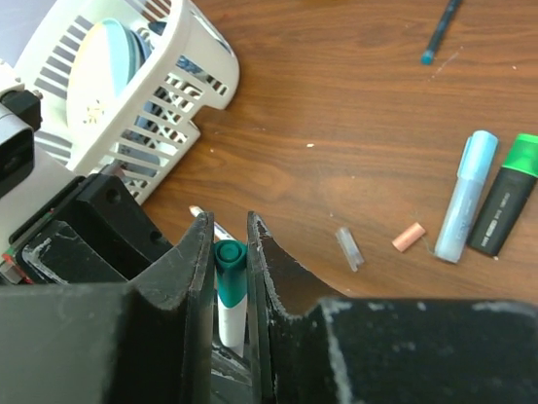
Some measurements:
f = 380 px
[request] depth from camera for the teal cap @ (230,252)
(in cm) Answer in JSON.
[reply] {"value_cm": 13.2}
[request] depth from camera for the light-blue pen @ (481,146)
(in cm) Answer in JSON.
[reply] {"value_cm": 32.9}
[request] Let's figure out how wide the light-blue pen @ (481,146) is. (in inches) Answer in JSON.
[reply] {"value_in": 0.8}
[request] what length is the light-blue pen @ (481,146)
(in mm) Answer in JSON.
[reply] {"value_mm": 117}
